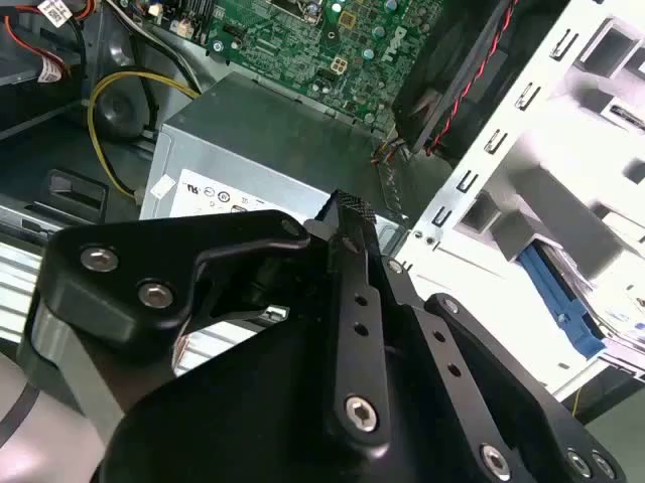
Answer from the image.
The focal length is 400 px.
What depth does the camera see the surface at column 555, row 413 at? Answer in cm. 9.1
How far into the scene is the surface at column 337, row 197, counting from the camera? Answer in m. 0.164
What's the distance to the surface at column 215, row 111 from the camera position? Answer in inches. 9.5
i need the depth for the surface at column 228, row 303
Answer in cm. 10.4
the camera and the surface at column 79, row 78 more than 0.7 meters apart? no
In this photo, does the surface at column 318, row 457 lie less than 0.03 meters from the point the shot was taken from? no
